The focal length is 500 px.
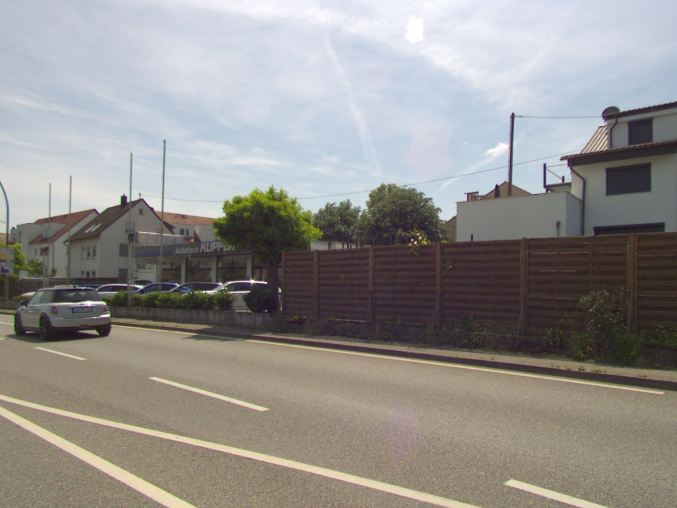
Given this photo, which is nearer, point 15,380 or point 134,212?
point 15,380

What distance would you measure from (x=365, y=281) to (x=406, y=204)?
4359cm

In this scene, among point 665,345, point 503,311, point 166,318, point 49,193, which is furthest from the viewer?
point 49,193

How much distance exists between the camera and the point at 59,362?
966 cm

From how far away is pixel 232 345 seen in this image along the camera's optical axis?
11.9 meters

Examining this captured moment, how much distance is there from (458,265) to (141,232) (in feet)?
188

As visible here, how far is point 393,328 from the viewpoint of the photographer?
36.8ft

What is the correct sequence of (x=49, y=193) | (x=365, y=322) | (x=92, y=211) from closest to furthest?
(x=365, y=322)
(x=49, y=193)
(x=92, y=211)

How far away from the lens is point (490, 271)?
32.8 ft

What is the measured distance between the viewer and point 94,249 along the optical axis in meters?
59.3

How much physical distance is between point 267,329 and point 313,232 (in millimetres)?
4189

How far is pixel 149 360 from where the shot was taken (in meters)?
9.78

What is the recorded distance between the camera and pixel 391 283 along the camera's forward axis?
11.6 metres

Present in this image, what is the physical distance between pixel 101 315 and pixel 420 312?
27.1 ft

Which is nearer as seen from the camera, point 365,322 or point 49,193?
point 365,322

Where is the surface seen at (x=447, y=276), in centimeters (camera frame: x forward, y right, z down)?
(1061, 233, 48)

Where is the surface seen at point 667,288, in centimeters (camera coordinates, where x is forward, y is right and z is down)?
(786, 529, 54)

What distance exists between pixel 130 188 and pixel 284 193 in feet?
34.4

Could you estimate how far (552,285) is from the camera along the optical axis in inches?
359

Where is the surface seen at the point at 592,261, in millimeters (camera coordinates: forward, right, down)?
(8681, 4486, 133)

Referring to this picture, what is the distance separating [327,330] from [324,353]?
92.5 inches

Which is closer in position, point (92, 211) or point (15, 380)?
point (15, 380)

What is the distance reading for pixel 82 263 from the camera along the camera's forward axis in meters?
61.4
